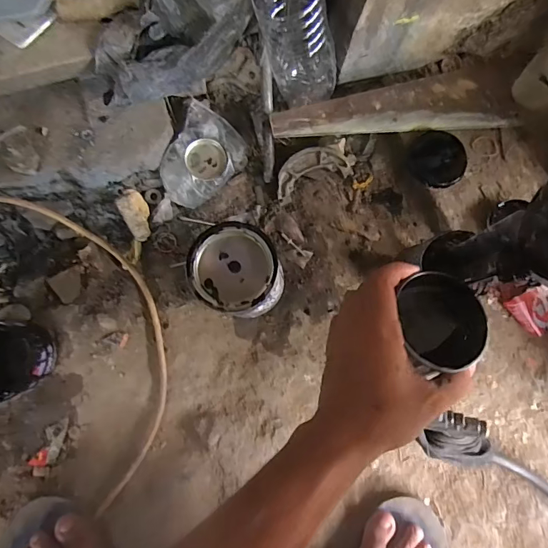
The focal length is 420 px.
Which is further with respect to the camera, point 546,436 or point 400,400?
point 546,436

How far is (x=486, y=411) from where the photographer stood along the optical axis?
593mm

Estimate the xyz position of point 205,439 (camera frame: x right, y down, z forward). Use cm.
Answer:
(-9.1, 22.1, 57.7)

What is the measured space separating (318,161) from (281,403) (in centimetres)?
35.5

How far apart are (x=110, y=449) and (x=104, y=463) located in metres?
0.019

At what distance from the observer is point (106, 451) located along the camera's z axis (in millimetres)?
594

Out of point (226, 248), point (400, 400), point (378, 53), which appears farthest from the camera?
point (378, 53)

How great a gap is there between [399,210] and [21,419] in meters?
0.613

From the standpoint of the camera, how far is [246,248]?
0.505 m

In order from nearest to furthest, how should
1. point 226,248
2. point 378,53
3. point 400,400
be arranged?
point 400,400 < point 226,248 < point 378,53

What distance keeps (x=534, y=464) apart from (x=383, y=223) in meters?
0.398

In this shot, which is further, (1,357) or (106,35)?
(1,357)

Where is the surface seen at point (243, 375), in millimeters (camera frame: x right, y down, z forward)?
(-41, 141, 597)

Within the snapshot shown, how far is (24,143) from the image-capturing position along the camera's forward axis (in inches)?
22.15

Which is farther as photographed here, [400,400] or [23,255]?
[23,255]

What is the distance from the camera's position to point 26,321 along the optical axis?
0.600 metres

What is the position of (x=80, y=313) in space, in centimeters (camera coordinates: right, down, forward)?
(-27.3, 5.5, 60.7)

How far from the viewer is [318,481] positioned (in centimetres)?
30.0

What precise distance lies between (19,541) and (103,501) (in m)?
0.100

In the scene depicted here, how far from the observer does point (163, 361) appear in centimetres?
60.7

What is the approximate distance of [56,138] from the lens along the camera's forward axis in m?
0.585

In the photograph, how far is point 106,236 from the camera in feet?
2.033

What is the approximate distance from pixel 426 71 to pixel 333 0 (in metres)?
0.184
